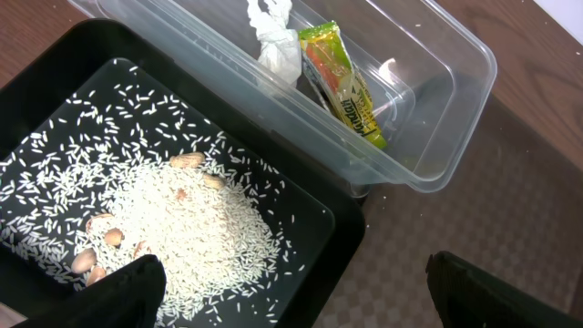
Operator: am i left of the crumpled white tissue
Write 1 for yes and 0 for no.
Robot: 0
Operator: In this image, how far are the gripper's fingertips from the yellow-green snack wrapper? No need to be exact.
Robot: about 219 mm
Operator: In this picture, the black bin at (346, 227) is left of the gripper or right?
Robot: right
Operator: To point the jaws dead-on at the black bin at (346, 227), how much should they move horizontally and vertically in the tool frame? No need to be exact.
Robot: right by 49 mm / down by 97 mm
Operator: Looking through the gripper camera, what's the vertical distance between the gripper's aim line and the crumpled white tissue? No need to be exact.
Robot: up by 56 mm
